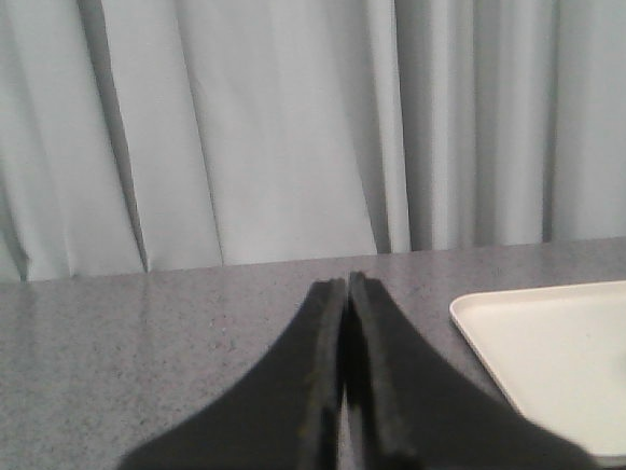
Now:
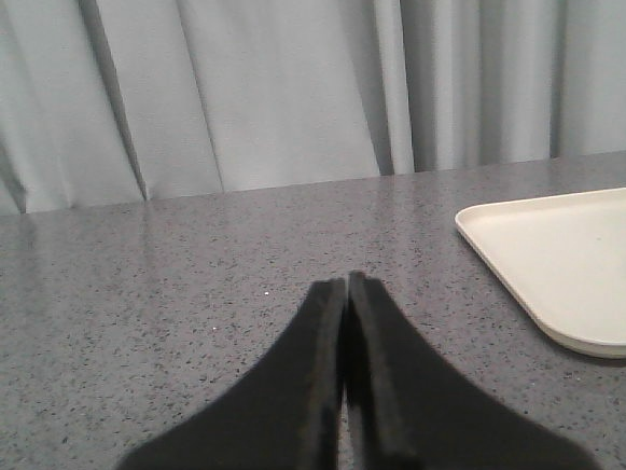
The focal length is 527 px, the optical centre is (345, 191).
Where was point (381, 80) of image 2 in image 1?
[381, 162]
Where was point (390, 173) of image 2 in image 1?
[387, 251]
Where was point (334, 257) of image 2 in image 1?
hidden
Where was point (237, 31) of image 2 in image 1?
[246, 114]
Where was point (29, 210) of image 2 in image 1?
[31, 279]
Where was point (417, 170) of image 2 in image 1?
[413, 249]
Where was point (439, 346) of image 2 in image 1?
hidden
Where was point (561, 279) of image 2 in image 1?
[552, 379]
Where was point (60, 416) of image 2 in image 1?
out of view
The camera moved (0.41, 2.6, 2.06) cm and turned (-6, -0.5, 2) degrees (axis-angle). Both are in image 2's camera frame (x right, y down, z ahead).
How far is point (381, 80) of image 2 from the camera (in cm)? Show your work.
In image 1: (381, 162)
Lens distortion: small
Corrected for the turn = (381, 162) rotated by (6, 0.5, -2) degrees = (384, 105)
Parallax in y = 105 - 80 = 25 px
Pixels from centre = 105 - 191 = -86 px
Depth = (focal length * move down - pixels from centre * move ahead) / parallax = (527 * 2.6 - (-86) * 2.06) / 25 = (1370.2 - (-177.16)) / 25 = 1547.36 / 25 = 61.9 cm
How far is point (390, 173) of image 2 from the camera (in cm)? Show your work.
In image 1: (387, 251)
Lens distortion: small
Corrected for the turn = (387, 251) rotated by (6, 0.5, -2) degrees = (392, 194)
Parallax in y = 194 - 173 = 21 px
Pixels from centre = 194 - 191 = 3 px
Depth = (focal length * move down - pixels from centre * move ahead) / parallax = (527 * 2.6 - 3 * 2.06) / 21 = (1370.2 - 6.18) / 21 = 1364.02 / 21 = 65.0 cm
